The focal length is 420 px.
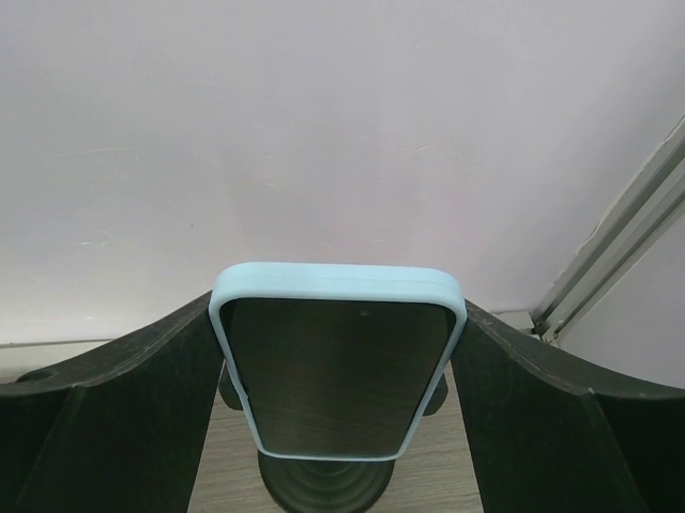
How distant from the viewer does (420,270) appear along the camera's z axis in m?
0.12

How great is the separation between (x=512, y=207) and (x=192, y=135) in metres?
0.24

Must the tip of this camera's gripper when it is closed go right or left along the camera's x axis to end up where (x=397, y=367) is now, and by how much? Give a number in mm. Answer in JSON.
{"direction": "right", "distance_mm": 20}

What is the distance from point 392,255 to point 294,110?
164 mm

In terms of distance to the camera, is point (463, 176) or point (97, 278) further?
point (97, 278)

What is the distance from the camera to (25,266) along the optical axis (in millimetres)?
322

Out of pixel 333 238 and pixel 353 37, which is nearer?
pixel 353 37

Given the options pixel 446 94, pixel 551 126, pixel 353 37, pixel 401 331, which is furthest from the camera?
pixel 551 126

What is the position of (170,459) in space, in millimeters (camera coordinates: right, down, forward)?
(-42, 49, 100)

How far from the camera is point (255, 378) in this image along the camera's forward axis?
14.6 centimetres

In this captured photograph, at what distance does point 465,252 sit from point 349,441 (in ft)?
0.77

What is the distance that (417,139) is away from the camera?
27.5 cm

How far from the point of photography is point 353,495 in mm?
310

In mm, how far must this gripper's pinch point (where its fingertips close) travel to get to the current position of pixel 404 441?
78

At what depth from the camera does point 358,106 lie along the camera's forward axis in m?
0.25

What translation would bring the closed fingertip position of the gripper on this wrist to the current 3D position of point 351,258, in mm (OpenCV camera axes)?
(9, -16, 214)

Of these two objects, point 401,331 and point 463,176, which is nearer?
point 401,331

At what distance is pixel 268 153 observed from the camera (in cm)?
27.0

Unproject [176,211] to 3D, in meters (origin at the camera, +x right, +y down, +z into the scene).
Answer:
(-0.120, -0.032, 0.299)

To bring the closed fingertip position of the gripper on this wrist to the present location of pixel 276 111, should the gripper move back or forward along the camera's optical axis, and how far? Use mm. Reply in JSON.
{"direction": "forward", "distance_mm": 98}

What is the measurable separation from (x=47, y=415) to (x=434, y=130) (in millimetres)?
256

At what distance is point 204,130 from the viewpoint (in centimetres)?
25.1

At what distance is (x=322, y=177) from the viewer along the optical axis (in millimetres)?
291

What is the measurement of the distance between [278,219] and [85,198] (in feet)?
0.43

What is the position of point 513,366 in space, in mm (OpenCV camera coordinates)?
(37, 24, 91)

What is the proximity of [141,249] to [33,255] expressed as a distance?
7.9 centimetres

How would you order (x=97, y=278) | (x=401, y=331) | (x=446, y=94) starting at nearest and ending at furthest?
(x=401, y=331) < (x=446, y=94) < (x=97, y=278)
